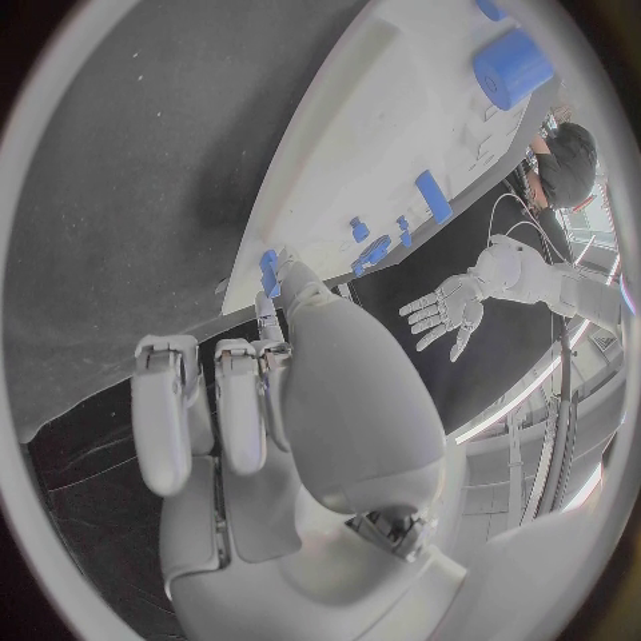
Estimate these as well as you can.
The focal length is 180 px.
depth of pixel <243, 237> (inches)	4.6
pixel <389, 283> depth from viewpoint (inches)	40.9
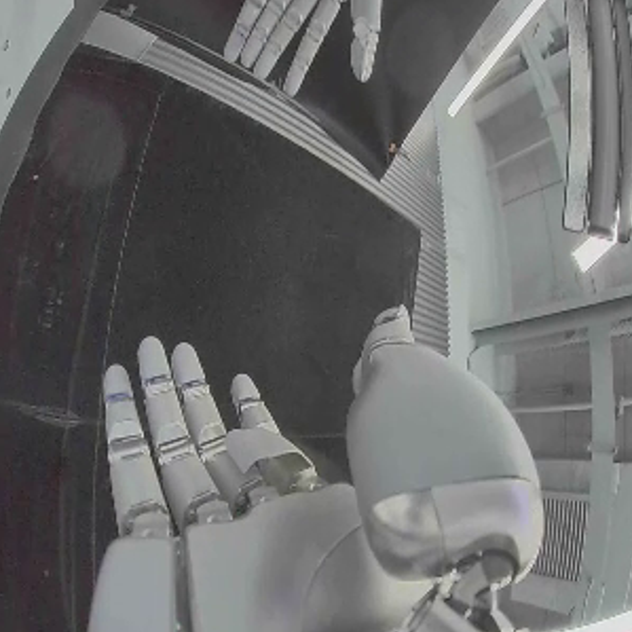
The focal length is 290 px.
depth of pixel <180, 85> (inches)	27.1
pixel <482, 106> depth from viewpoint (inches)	97.2
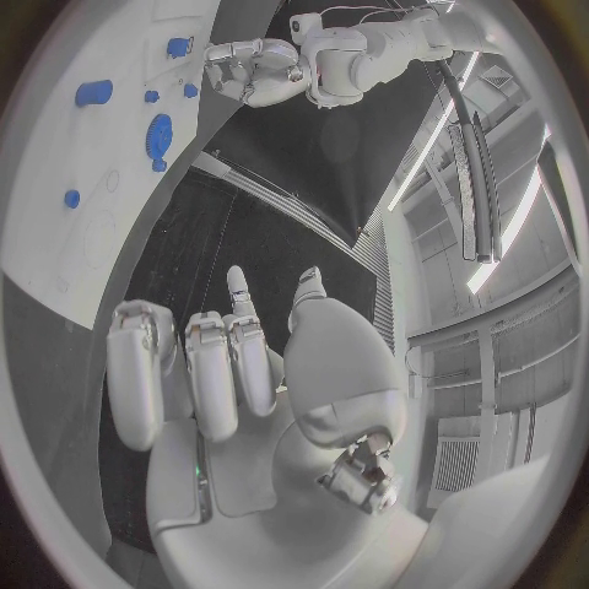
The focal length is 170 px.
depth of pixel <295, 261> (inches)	38.2
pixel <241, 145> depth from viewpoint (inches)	32.1
